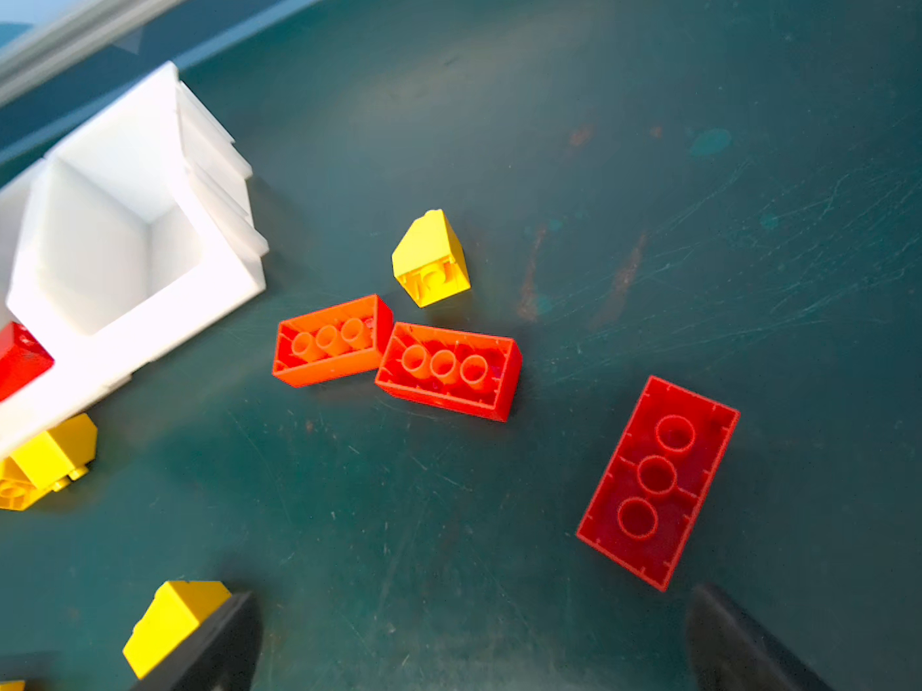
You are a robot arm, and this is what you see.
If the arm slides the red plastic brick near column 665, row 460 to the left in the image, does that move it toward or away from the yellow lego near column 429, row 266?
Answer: Toward
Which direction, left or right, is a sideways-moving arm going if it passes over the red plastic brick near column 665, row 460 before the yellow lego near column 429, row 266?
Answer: Left
